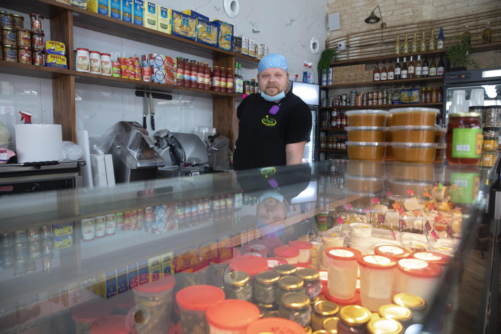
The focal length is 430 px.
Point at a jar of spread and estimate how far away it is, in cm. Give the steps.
Location: (464, 139)
Opposite edges: (463, 164), (465, 112)
Apparent size = √((465 - 463)² + (164 - 112)²) = 52 px
Real size ≈ 13.8 cm
Depth = focal length · real size / apparent size = 430 · 13.8 / 52 = 114.1 cm
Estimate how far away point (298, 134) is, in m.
2.134
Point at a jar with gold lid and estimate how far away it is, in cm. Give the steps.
Location: (296, 308)
Opposite edges: (282, 296), (310, 321)
Apparent size = √((310 - 282)² + (321 - 296)²) = 38 px
Real size ≈ 7.1 cm
Depth = focal length · real size / apparent size = 430 · 7.1 / 38 = 80.3 cm
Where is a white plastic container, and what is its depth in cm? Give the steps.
Location: (376, 281)
Opposite edges: (374, 311), (377, 255)
Apparent size = √((377 - 374)² + (311 - 255)²) = 56 px
Real size ≈ 12.5 cm
Depth = focal length · real size / apparent size = 430 · 12.5 / 56 = 96.0 cm
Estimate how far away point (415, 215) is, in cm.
129.5
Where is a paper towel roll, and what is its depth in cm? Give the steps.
Location: (38, 142)
Opposite edges: (15, 142), (62, 143)
Apparent size = √((62 - 15)² + (143 - 142)²) = 47 px
Real size ≈ 22.5 cm
Depth = focal length · real size / apparent size = 430 · 22.5 / 47 = 205.9 cm
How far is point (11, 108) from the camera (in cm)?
250.6
